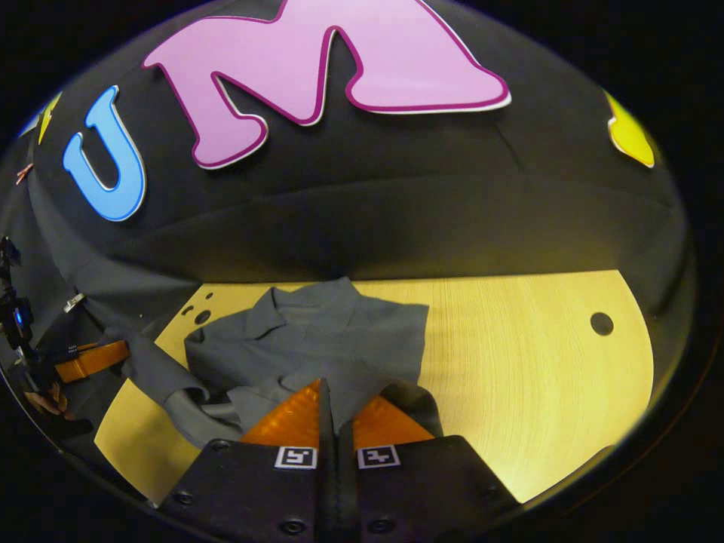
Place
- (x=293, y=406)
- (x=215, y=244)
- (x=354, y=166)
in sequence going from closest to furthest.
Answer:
(x=293, y=406)
(x=354, y=166)
(x=215, y=244)

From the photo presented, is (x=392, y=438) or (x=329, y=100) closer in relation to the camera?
(x=392, y=438)

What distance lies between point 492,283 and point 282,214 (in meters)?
0.380

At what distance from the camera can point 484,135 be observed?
0.610 feet

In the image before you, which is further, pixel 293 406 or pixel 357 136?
pixel 357 136

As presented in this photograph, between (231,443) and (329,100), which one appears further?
(329,100)

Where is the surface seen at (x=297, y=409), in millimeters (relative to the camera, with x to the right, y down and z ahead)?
(-29, 76, 97)

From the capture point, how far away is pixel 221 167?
0.247 meters

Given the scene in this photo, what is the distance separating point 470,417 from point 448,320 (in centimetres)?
17.8

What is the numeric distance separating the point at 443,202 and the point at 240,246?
1.150 ft

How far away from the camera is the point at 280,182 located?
0.273 m

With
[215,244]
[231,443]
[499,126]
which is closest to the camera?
[231,443]

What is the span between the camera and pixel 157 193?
28.1 centimetres

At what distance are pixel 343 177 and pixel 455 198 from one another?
13.7 centimetres

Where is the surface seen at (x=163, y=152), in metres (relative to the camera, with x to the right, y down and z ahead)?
(-0.272, -0.198, 0.215)

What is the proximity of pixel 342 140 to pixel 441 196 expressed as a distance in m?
0.135

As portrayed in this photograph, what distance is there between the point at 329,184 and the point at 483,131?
191mm

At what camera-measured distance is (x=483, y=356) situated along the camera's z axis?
29.3cm

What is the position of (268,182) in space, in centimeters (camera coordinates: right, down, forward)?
(-11.5, -13.0, 27.2)

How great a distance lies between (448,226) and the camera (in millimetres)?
310

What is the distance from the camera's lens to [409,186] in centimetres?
26.3

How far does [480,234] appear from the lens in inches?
12.33

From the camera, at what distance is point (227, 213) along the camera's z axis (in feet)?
1.066
